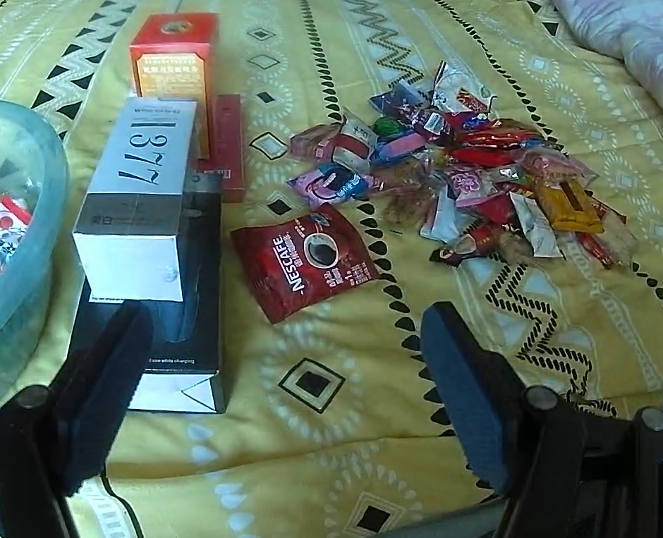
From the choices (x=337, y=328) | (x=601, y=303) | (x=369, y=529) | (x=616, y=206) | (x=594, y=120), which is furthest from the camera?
(x=594, y=120)

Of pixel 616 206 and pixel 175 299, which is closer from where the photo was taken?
pixel 175 299

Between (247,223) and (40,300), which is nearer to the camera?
(40,300)

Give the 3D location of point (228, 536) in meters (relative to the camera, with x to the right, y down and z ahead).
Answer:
(-0.063, 0.188, 0.252)

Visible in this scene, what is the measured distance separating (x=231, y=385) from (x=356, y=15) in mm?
728

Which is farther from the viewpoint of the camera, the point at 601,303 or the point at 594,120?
the point at 594,120

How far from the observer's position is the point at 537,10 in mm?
818

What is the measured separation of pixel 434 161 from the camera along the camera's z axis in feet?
1.528

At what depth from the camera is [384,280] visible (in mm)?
390

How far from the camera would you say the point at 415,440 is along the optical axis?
301 mm

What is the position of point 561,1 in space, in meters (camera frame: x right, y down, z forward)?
(0.546, -0.566, 0.738)

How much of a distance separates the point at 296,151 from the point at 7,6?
83.4 cm

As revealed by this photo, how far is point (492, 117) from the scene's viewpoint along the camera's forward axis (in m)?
0.582

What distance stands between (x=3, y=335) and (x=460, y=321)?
0.252 m

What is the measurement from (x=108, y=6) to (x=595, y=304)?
3.100ft

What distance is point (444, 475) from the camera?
0.293 meters

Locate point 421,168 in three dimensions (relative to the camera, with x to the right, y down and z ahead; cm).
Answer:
(9.8, -10.5, 45.2)

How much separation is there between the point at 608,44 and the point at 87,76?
0.948m

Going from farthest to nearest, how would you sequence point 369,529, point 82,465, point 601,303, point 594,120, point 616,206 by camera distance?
point 594,120 > point 616,206 > point 601,303 > point 369,529 > point 82,465

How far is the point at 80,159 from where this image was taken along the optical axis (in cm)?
41.3

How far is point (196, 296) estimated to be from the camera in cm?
26.9

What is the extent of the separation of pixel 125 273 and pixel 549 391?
9.01 inches

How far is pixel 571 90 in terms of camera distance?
63.5cm
